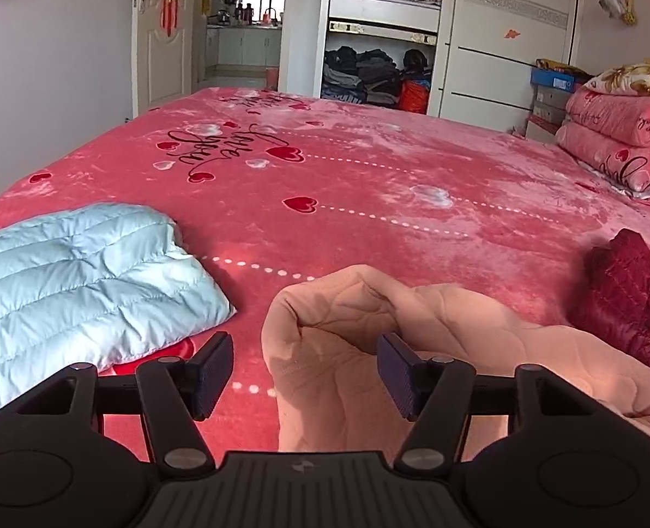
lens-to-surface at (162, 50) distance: 2.12 m
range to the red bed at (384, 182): 0.69 m
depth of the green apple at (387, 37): Not in the image
